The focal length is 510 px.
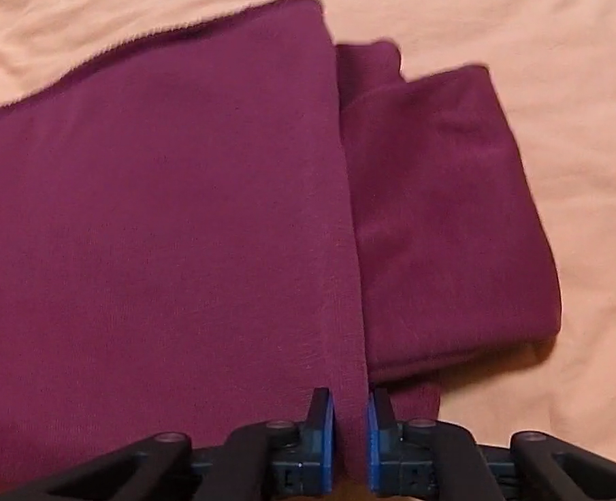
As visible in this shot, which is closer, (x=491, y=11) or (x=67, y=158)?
(x=67, y=158)

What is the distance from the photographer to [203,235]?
22.1 centimetres

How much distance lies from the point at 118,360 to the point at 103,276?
0.042 m

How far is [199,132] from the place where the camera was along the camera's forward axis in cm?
25.5

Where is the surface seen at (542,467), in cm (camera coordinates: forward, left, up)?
(7.2, -3.9, -3.6)

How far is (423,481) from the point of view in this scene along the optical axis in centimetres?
8.7

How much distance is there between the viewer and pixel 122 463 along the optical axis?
80 mm

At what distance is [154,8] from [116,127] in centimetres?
14.5

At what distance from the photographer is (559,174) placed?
0.822 ft

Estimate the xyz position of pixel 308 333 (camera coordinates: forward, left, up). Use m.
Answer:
(0.189, 0.000, -0.031)

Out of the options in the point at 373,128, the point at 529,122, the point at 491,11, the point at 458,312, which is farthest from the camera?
the point at 491,11

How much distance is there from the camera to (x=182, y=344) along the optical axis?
0.652ft

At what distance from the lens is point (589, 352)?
0.205 m

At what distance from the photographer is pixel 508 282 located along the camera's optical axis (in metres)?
0.196

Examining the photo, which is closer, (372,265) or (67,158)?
(372,265)

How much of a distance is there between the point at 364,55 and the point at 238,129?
77 millimetres

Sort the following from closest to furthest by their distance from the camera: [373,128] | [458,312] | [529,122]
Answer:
[458,312] < [373,128] < [529,122]

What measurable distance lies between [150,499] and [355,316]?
12.4cm

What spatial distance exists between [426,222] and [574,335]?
0.089 meters

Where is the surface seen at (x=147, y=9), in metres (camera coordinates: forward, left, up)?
(0.353, 0.129, 0.191)

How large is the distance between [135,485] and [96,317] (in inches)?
6.09

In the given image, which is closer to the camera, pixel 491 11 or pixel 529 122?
pixel 529 122

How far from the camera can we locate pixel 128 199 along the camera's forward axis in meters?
0.242
